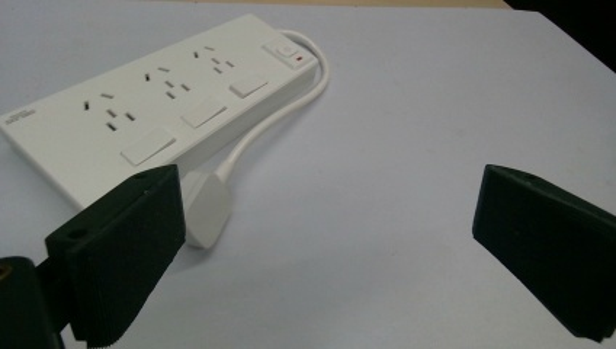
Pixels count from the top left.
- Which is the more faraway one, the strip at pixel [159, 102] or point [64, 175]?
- That's the strip at pixel [159, 102].
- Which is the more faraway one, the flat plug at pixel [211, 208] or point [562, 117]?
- That's point [562, 117].
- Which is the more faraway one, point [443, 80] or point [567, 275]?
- That's point [443, 80].
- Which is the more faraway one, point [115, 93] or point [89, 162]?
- That's point [115, 93].
